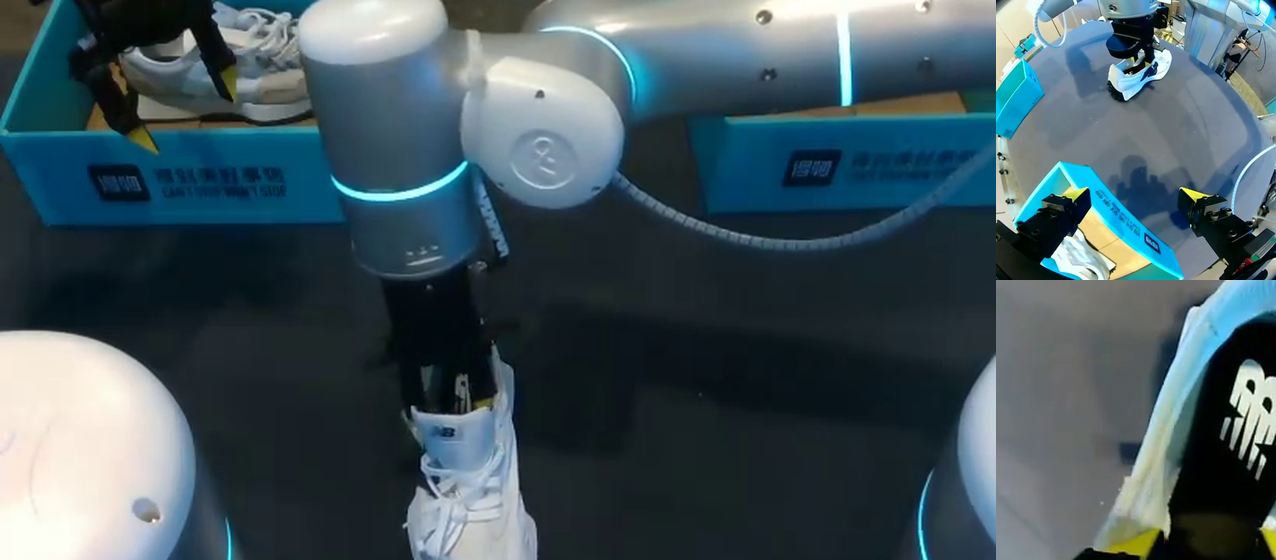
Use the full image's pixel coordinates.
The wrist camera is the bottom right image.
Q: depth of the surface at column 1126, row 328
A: About 17.0 centimeters from the camera.
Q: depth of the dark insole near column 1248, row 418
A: About 12.4 centimeters from the camera.
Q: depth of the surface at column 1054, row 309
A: About 17.9 centimeters from the camera.
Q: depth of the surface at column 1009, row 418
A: About 20.5 centimeters from the camera.
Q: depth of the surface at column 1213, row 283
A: About 15.1 centimeters from the camera.
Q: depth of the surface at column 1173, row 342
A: About 16.4 centimeters from the camera.
